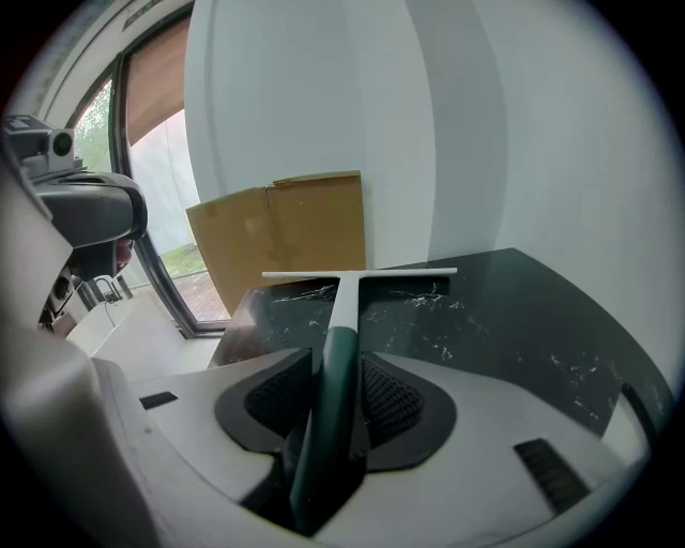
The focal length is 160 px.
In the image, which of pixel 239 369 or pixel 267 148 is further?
pixel 267 148

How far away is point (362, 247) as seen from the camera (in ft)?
1.886

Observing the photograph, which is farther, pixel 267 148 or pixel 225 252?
pixel 225 252

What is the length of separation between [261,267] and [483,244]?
0.660 metres

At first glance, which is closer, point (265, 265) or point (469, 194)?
point (469, 194)

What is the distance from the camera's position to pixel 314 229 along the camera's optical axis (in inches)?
20.56

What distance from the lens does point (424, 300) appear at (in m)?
0.157

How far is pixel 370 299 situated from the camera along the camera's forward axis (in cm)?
16.4

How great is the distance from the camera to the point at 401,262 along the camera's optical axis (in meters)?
0.390

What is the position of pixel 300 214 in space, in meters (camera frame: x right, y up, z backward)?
(-0.139, 0.185, -0.495)

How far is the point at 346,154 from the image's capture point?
0.443 metres

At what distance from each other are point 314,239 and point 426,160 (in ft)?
1.330

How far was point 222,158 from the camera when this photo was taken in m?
0.391

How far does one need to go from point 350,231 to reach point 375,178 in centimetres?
19.0

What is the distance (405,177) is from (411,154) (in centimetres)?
4.9

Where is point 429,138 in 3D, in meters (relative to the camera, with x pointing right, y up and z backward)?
(0.132, 0.205, -0.188)

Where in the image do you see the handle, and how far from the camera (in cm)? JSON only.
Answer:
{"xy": [340, 344], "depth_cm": 11.0}

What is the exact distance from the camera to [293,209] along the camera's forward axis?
1.587 feet
